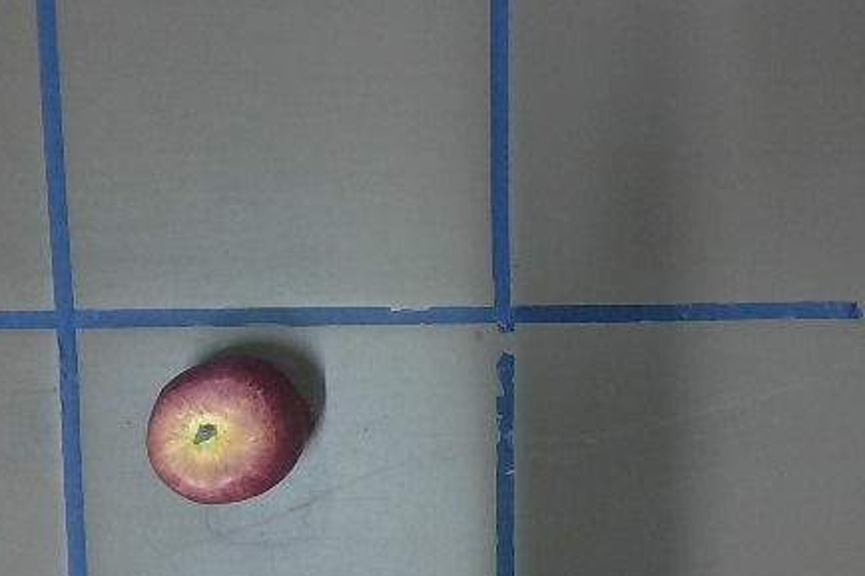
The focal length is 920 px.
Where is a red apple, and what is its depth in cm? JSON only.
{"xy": [230, 421], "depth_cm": 45.3}
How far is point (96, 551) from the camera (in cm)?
51.7
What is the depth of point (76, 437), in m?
0.510
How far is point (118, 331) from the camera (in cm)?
50.5
